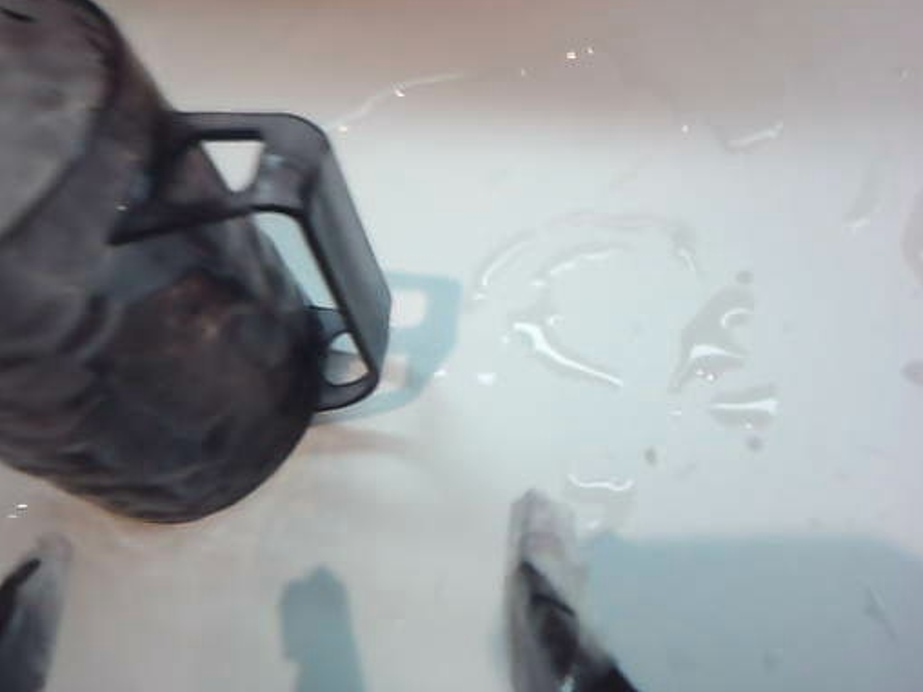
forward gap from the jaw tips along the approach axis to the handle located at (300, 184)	53 mm.
